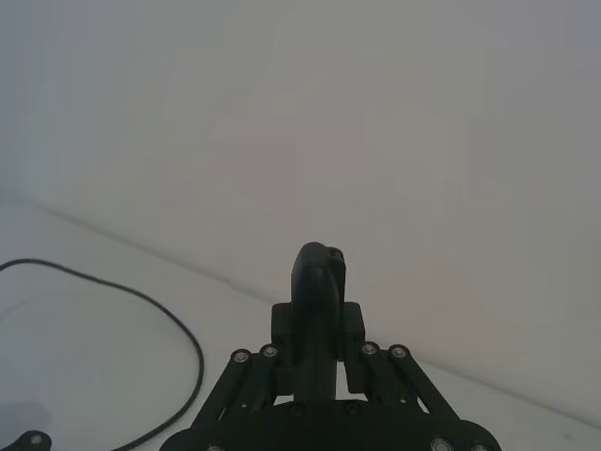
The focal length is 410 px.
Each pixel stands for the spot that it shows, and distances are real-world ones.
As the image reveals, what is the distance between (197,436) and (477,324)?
1.437 feet

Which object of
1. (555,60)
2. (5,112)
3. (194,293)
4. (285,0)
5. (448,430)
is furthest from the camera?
(5,112)

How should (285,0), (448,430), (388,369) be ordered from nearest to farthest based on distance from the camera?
(448,430) < (388,369) < (285,0)

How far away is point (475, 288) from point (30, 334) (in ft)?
1.559

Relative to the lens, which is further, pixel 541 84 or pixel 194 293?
pixel 194 293

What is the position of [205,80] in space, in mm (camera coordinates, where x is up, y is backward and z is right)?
(173, -491, -114)

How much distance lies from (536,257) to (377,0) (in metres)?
0.305

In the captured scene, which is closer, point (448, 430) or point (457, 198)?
point (448, 430)

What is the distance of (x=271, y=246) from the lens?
1.760 feet

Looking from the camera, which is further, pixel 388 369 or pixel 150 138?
pixel 150 138

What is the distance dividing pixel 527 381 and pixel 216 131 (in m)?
0.473

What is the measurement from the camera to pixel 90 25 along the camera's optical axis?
0.525 m

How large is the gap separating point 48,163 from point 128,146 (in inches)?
6.72

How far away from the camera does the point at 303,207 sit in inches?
19.77

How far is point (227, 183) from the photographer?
20.81 inches

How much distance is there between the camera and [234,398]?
132 mm

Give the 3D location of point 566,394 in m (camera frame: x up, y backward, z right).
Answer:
(-0.190, -0.454, 0.299)

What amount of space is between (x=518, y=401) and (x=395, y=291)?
0.179m

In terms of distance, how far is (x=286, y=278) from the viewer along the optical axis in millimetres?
543

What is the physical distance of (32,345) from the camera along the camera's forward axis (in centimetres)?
39.9

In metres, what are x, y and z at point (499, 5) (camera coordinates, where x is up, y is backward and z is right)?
(0.195, -0.363, 0.176)

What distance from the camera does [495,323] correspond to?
46.3 centimetres

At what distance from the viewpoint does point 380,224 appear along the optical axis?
1.560ft
